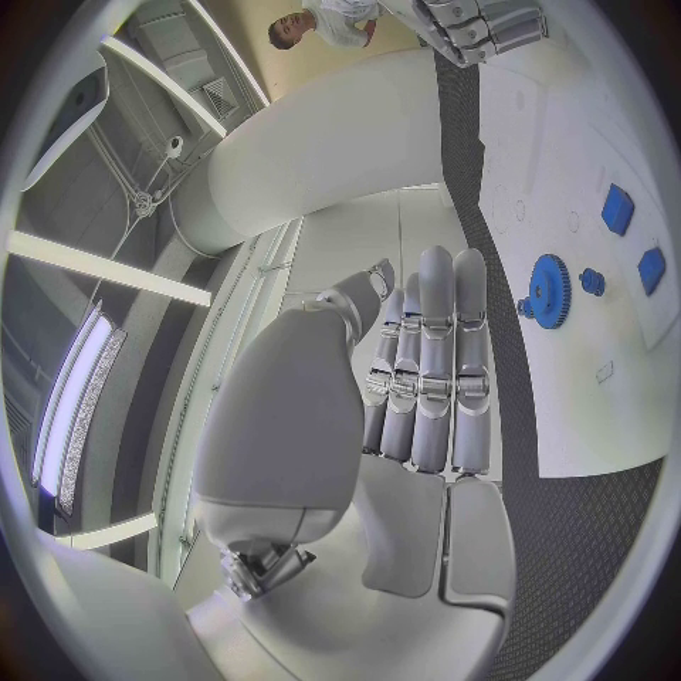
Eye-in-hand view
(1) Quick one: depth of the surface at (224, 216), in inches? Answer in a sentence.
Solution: Along the camera's viewing axis, the surface at (224, 216) is 45.4 inches out.
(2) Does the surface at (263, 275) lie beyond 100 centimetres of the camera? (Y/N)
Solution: Y.
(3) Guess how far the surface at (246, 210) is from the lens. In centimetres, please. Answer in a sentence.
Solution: The surface at (246, 210) is at a depth of 109.7 centimetres.
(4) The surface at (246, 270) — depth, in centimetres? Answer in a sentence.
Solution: The surface at (246, 270) appears at a camera distance of 160.8 centimetres.
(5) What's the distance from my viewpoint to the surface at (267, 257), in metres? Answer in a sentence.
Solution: The surface at (267, 257) appears at a camera distance of 1.850 metres.
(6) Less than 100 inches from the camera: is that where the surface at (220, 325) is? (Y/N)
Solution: Y.
